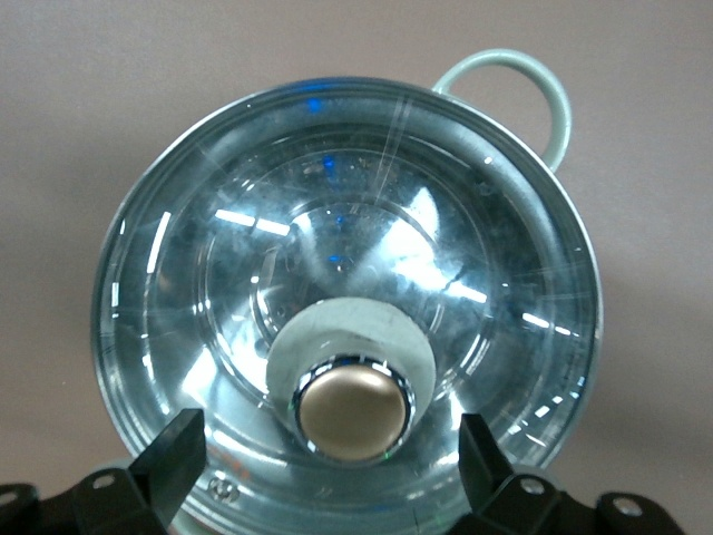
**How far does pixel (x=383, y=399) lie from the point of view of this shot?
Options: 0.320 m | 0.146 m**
0.146 m

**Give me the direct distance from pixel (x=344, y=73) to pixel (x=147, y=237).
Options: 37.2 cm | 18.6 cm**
18.6 cm

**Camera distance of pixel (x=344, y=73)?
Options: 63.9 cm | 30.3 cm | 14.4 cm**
30.3 cm

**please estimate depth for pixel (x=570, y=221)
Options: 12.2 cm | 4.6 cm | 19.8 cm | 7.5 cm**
19.8 cm

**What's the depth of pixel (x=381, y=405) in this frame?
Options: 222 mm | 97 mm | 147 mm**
147 mm

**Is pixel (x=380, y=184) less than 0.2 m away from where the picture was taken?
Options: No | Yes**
No

